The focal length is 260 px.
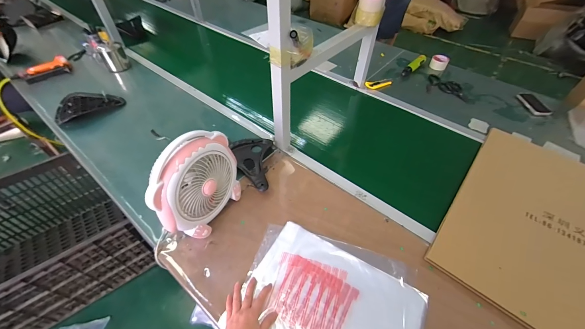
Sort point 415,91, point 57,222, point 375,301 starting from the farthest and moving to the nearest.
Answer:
1. point 57,222
2. point 415,91
3. point 375,301

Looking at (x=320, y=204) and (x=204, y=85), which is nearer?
(x=320, y=204)

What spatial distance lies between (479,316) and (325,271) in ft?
1.18

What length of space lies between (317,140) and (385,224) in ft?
1.28

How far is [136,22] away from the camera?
1.57 meters

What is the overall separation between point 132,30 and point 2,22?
588 millimetres

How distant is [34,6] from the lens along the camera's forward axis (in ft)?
5.50

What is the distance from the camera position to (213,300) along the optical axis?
2.044 ft

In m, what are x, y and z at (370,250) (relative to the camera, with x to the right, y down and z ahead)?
(0.214, 0.237, 0.703)

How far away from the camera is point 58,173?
1.37 meters

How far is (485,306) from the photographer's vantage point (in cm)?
59.6

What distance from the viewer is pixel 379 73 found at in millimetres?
1261

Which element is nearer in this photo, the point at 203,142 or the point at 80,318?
the point at 203,142

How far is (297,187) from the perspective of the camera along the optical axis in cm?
84.0

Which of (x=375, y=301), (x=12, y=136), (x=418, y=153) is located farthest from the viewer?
(x=12, y=136)

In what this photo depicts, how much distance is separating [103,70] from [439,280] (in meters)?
1.72

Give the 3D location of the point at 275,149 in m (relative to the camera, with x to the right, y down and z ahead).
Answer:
(-0.062, -0.055, 0.944)

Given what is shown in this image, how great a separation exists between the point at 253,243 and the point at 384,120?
0.82 metres

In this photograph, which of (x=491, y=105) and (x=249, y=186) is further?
(x=491, y=105)

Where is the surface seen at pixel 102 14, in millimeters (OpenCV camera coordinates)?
(-954, -754, 1283)

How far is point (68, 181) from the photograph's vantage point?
4.662 feet

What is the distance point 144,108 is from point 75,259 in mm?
678

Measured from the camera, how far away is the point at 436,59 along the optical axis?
1.26m
